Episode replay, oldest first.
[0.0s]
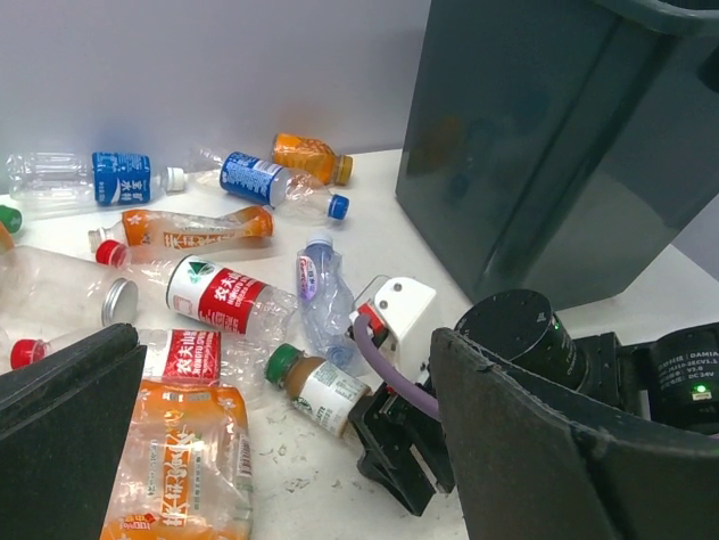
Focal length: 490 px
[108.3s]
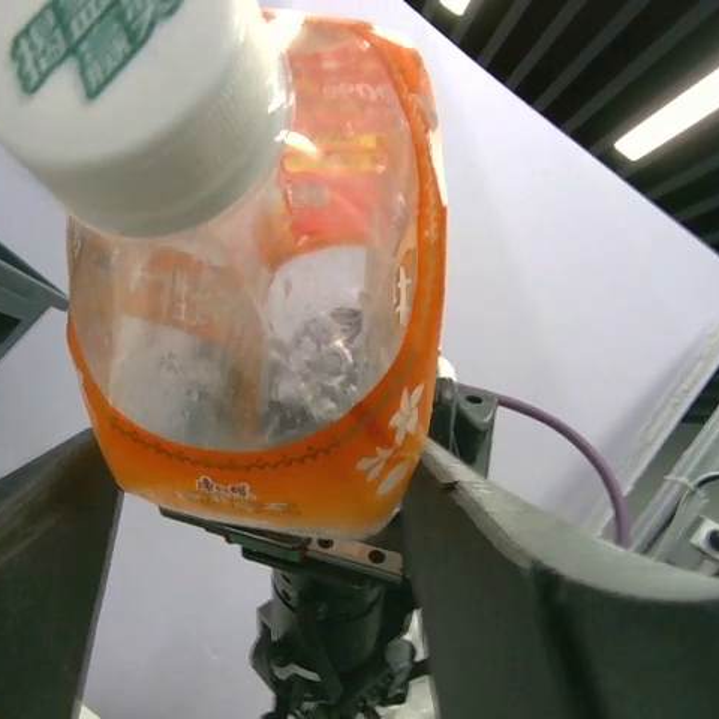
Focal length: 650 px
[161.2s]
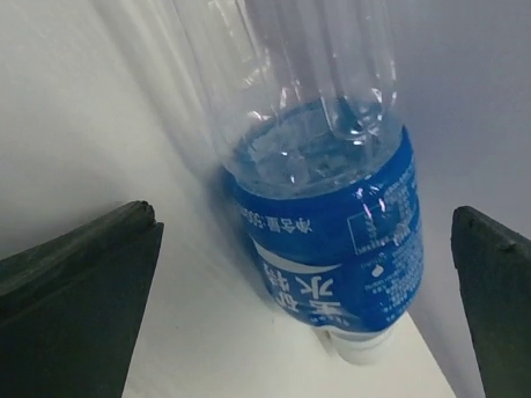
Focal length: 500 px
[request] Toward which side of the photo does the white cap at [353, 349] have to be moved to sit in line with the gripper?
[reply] left
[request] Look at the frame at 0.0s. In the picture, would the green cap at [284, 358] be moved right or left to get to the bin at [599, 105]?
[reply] right
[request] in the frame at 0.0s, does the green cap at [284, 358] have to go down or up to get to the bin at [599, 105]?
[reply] up
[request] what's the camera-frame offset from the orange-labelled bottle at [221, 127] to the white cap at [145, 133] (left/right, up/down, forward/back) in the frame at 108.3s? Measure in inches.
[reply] 0.3 inches left, then 0.1 inches down, then 0.2 inches back
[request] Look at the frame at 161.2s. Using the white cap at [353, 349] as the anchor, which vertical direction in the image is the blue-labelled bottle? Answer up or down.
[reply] up
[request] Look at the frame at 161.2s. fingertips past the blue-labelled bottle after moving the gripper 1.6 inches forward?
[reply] no
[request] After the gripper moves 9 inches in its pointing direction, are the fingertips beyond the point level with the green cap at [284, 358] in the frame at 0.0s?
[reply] yes
